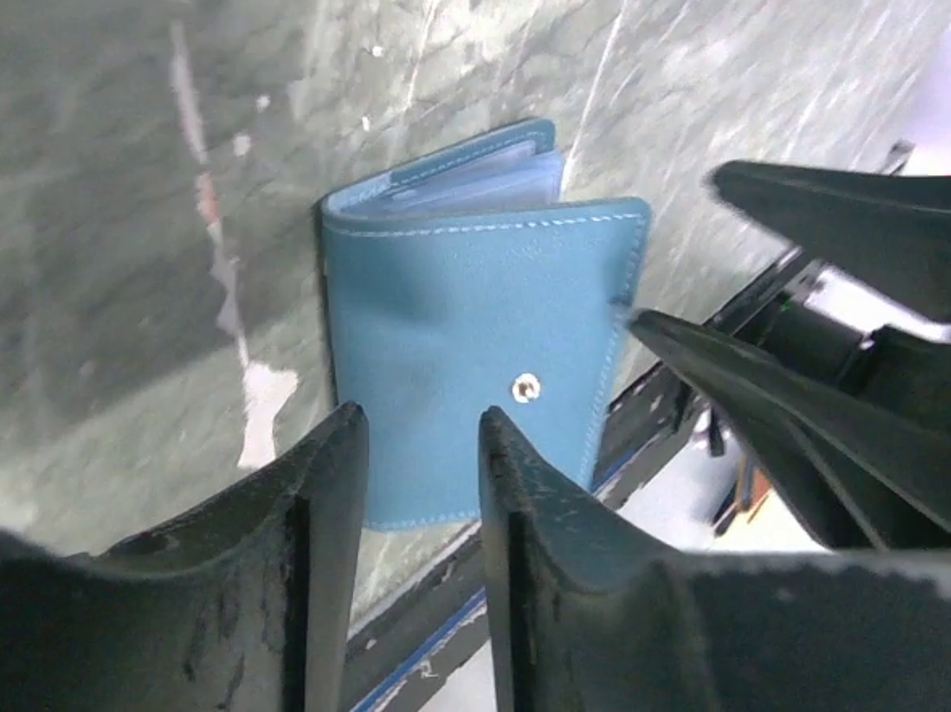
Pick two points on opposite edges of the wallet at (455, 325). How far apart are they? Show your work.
Physical size: about 7.5 cm
Endpoints: (331, 343), (633, 301)
Apparent size = sqrt((633 - 331)^2 + (343 - 301)^2) = 305 px
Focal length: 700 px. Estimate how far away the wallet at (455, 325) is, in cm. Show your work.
Distance = focal length * physical size / apparent size = 700 * 7.5 / 305 = 17.2 cm
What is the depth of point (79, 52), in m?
0.106
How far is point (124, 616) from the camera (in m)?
0.043
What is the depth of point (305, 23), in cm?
13.1
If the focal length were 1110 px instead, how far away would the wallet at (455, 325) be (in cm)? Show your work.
Distance = focal length * physical size / apparent size = 1110 * 7.5 / 305 = 27.3 cm
